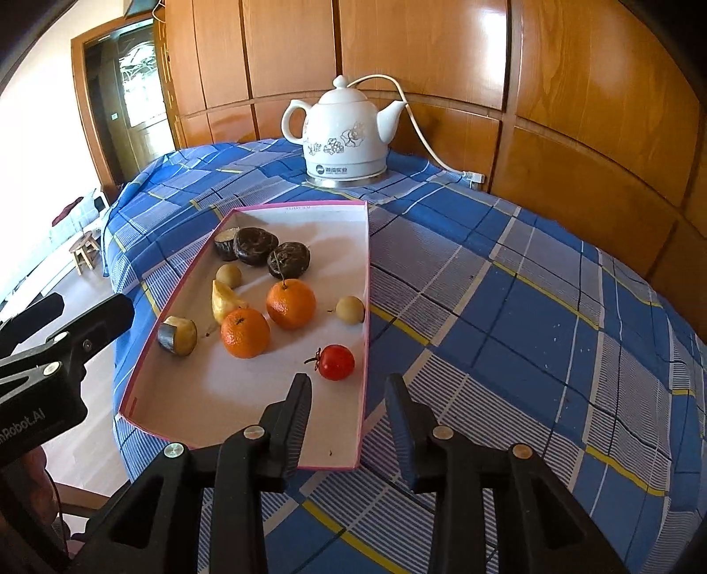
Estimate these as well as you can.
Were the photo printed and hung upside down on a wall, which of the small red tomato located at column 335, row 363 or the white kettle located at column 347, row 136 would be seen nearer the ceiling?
the small red tomato
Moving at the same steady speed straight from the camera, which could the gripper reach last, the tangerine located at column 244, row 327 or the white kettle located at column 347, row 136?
the white kettle
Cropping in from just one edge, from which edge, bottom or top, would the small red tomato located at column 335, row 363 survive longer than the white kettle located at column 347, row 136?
top
